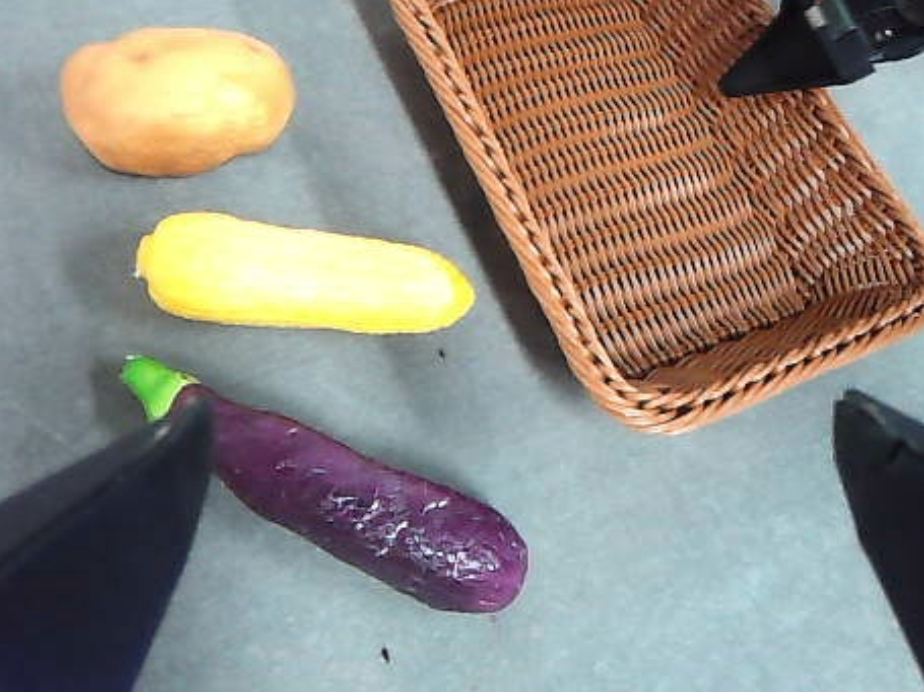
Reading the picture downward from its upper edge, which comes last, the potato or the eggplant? The eggplant.
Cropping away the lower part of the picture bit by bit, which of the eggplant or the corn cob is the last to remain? The corn cob.
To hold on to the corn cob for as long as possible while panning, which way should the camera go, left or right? Left.
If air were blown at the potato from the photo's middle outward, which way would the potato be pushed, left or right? Left.
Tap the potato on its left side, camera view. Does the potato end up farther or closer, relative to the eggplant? Closer.
